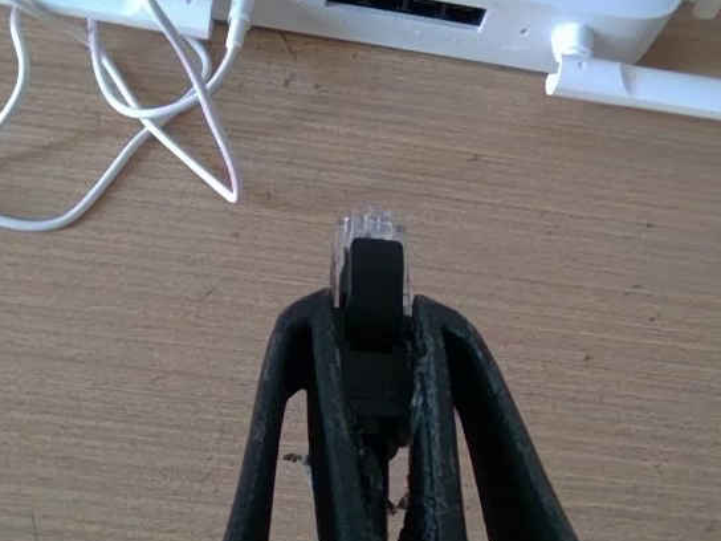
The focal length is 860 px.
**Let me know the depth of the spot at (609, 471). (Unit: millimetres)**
It's roughly 273 millimetres from the lens.

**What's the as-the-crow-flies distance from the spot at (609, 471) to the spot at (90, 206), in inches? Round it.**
Roughly 7 inches in a straight line.

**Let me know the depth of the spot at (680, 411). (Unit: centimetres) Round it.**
The camera is 29 centimetres from the spot at (680, 411).

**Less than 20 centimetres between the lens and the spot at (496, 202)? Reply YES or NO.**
NO

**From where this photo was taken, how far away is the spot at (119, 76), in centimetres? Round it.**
Estimated at 29 centimetres.

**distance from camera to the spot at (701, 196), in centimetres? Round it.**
32 centimetres from the camera.

